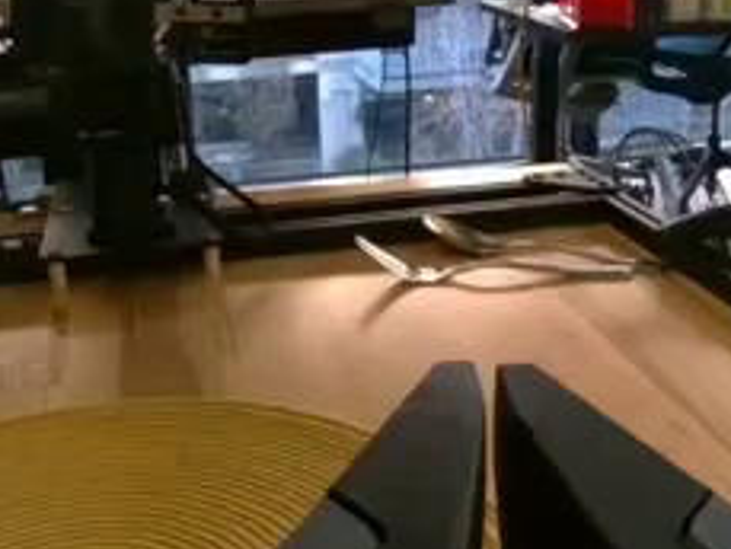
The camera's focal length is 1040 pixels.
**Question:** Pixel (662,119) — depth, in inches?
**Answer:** 132.9 inches.

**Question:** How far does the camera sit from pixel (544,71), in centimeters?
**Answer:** 262.6 centimeters.

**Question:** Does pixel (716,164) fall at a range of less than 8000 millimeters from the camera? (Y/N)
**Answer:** Y.

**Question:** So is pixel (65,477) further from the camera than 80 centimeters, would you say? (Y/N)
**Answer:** N.

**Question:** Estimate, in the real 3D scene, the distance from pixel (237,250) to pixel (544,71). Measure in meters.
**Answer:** 2.015 meters.

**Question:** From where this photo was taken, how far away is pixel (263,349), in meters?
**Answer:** 0.604 meters.

